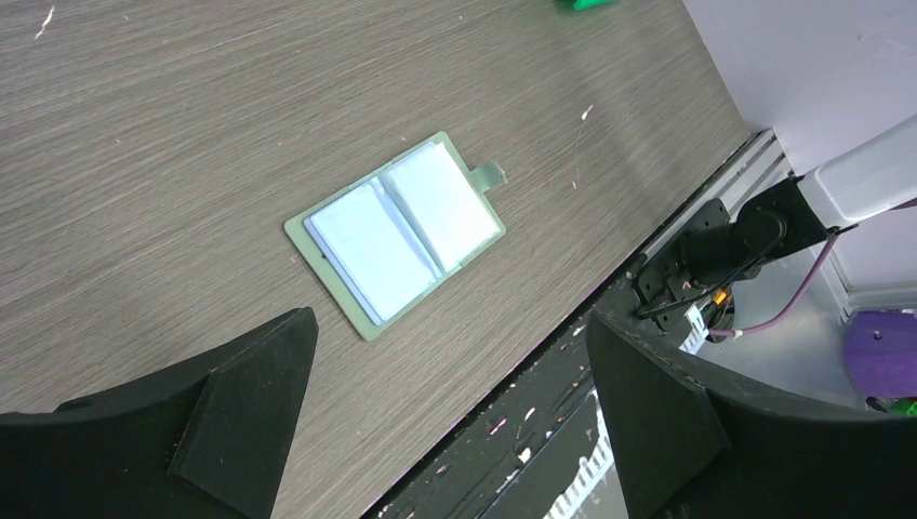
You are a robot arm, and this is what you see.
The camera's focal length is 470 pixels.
Depth-wise, along the approach, the pale green card holder @ [486, 177] lies in front of the fingers by 0.235 metres.
In this image, the pale green card holder @ [486, 177] sits on the gripper's right.
